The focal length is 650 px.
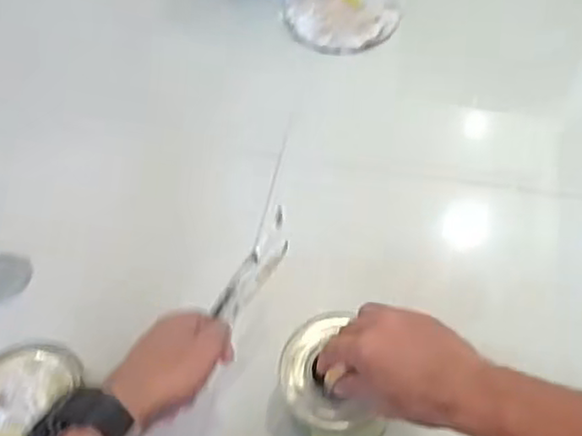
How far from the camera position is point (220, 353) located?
0.52 m

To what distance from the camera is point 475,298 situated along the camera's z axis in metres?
0.78

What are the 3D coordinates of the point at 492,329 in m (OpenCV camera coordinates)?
(0.245, 0.133, 0.769)

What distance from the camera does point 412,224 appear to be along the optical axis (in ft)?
2.67

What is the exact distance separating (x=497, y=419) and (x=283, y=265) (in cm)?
40.6

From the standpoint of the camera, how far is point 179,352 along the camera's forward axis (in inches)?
18.70

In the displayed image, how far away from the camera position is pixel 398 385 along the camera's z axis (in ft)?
1.55

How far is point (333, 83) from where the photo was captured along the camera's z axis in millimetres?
850

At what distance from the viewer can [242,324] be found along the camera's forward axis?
75.6 centimetres

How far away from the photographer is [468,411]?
1.445 ft

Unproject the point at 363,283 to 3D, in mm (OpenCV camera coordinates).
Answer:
(92, 78, 793)

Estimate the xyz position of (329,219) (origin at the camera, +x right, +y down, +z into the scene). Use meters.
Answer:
(0.053, 0.000, 0.815)

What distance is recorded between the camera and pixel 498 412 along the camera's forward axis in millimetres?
410

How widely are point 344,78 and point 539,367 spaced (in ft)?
1.44

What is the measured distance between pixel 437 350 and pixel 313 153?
40.9 cm
